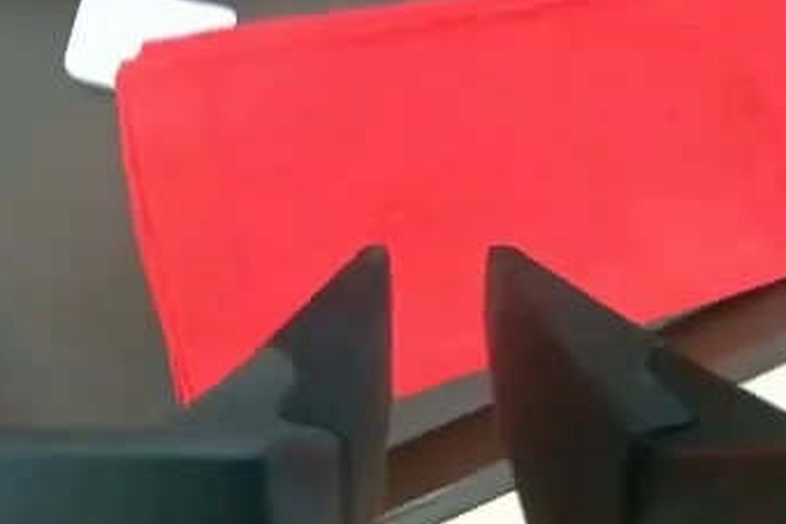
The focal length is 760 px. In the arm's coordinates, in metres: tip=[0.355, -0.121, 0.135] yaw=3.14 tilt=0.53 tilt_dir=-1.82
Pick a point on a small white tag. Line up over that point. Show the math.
Small white tag: at (140, 19)
Spot straight below the gripper: (332, 291)
Gap right in the image ≈ -0.064 m
Gap up in the image ≈ 0.088 m
Image right, in the arm's axes = (cos(yaw), sin(yaw)) = (cos(3.14), sin(3.14)) = (-1.000, 0.002)
Image up, in the arm's axes = (-sin(yaw), cos(yaw)) = (-0.002, -1.000)
Move = gap right * image right + gap up * image up = -0.064 * (-1.000, 0.002) + 0.088 * (-0.002, -1.000) = (0.064, -0.088) m
Target = tip + move = (0.355, -0.121) + (0.064, -0.088) = (0.419, -0.209) m
Distance to move = sqrt(0.064^2 + (-0.088)^2) = 0.109 m
Lined up already (within 0.02 m)? 0.109 >= 0.02, so no
